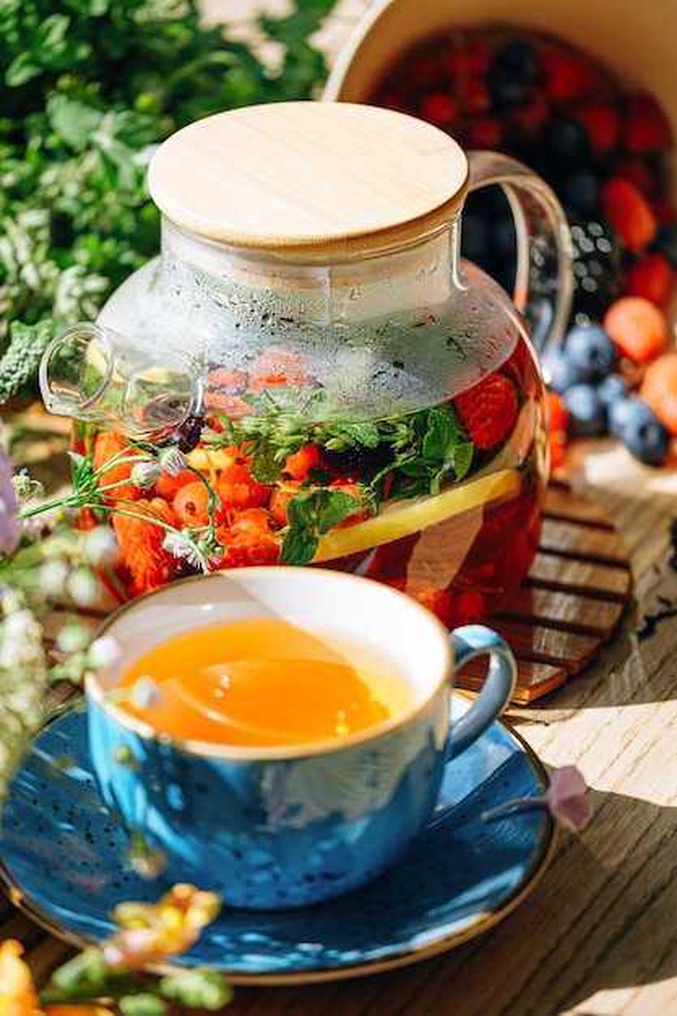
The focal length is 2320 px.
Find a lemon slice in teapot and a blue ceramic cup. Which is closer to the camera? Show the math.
Lemon slice in teapot: at (416, 515), depth ≈ 69.8 cm
Blue ceramic cup: at (301, 784), depth ≈ 57.2 cm
Depths: 57.2 < 69.8
Closer to the camera: blue ceramic cup
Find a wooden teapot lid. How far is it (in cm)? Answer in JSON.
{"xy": [310, 179], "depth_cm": 69.3}
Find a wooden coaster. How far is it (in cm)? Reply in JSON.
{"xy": [562, 598], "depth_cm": 78.6}
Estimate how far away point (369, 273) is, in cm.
68.5
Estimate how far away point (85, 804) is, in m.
0.639
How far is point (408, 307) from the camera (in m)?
0.703
